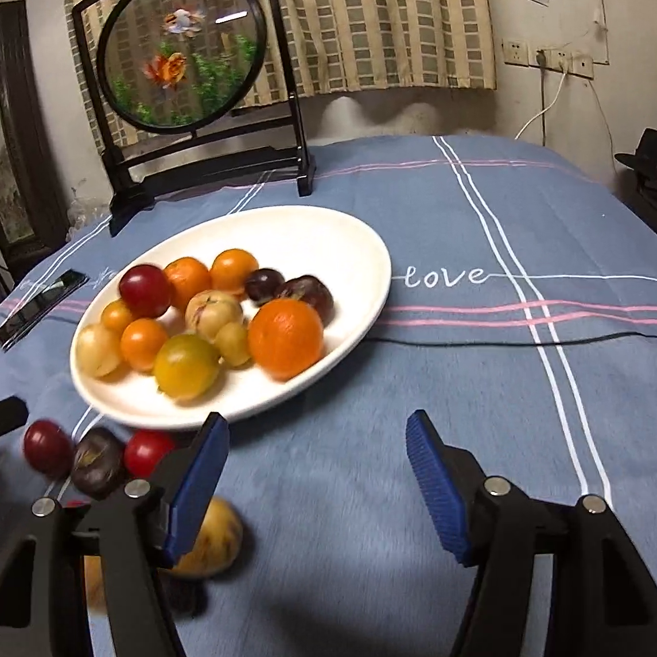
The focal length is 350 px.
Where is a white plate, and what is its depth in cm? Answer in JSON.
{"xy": [329, 244], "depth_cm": 29.8}
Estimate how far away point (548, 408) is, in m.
0.157
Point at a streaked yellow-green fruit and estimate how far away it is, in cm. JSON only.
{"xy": [217, 547], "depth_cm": 11.7}
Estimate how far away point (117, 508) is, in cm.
6.4
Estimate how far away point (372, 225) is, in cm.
34.3
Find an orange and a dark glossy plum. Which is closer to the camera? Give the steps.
Orange: at (284, 333), depth: about 18.6 cm
Dark glossy plum: at (261, 283), depth: about 24.8 cm
Comparison: 18.6 < 24.8
Closer to the camera: orange
